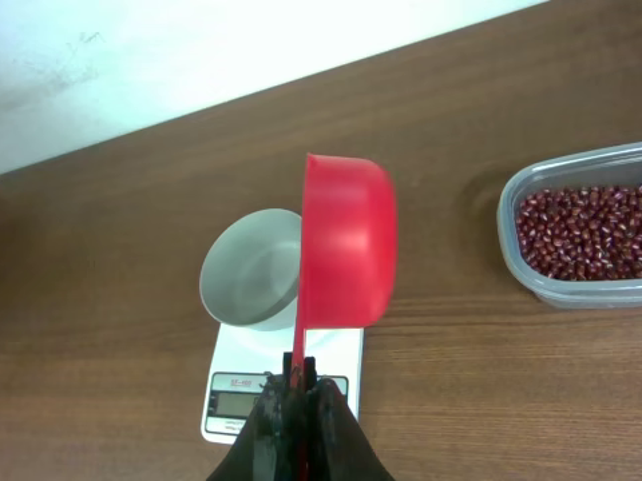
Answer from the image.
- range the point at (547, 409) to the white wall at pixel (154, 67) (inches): 27
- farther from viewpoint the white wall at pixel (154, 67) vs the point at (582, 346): white wall at pixel (154, 67)
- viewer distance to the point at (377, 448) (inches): 14
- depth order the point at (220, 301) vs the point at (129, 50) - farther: point at (129, 50)
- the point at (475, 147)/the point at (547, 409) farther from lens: point at (475, 147)
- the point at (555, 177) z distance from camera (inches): 14
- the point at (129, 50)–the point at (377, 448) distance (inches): 25
